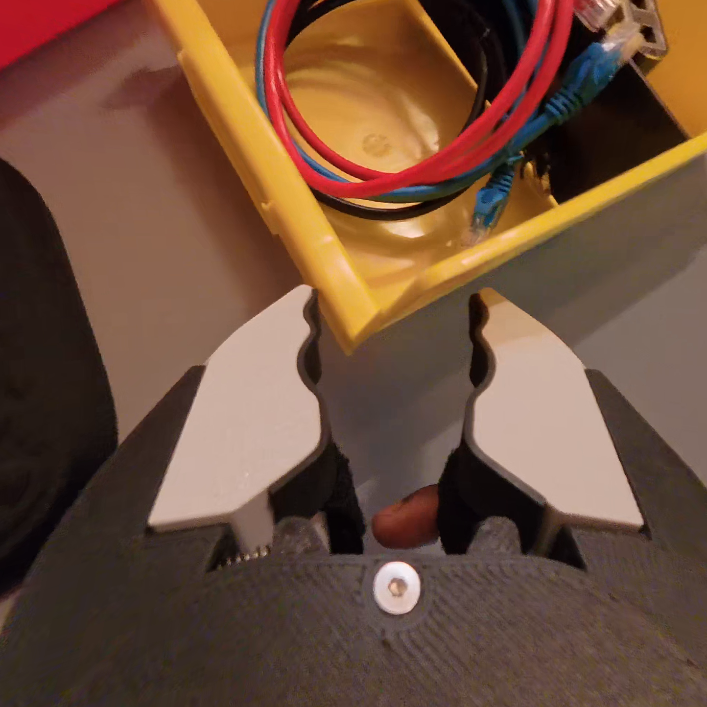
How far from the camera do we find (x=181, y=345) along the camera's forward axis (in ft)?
0.611

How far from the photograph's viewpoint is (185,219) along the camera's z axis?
19.6 centimetres

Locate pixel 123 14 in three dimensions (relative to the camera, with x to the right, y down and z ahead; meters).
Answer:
(-0.123, -0.187, 0.213)

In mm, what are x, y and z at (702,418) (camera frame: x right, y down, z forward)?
(189, 34, 195)

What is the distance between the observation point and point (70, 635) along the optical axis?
57 mm

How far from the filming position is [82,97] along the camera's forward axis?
0.203 meters

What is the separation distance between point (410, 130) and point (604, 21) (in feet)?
0.338

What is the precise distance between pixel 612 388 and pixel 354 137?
0.189m

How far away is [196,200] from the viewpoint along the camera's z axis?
19.8 cm

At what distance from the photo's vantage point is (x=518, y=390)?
0.083 metres

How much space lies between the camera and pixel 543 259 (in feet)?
0.673

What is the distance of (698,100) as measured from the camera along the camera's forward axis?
0.201 metres

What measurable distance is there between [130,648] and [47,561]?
2.2 cm

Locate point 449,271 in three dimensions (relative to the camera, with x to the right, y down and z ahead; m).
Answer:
(0.027, -0.023, 0.102)

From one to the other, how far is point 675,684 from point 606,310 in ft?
0.661

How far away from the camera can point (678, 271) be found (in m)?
0.209
